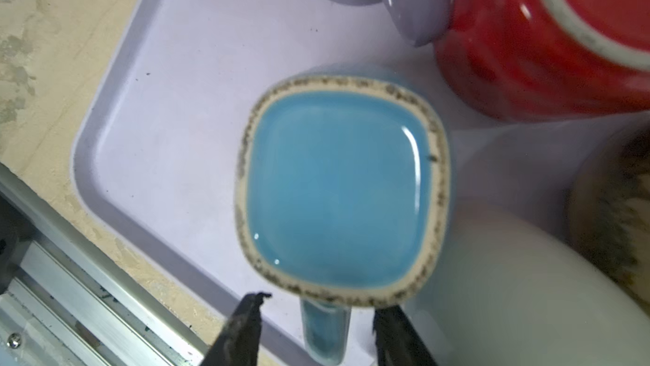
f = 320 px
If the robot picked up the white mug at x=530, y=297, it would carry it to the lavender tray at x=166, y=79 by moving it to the left in the frame.
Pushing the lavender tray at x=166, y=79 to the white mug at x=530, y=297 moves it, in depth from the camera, closer
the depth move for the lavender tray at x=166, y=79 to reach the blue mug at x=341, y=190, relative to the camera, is closer
